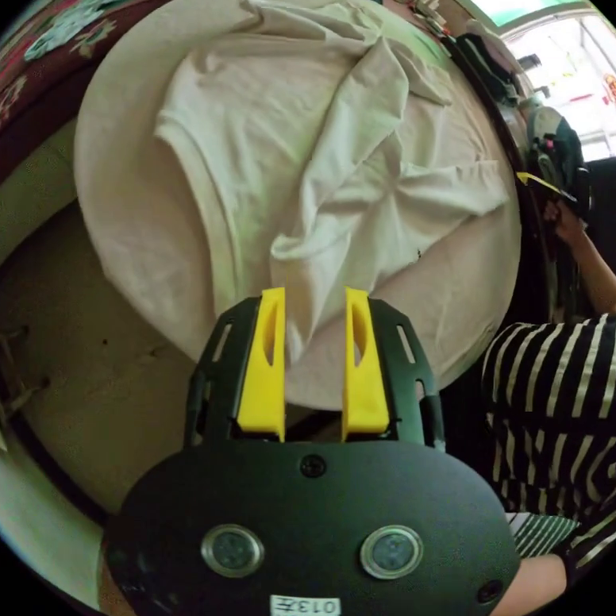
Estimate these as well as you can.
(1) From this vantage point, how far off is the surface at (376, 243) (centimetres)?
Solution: 21.7 cm
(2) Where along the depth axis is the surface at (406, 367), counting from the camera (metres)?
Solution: 0.077 m
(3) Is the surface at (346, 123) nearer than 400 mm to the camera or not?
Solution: yes
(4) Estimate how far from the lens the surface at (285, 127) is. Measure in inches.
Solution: 6.7 in
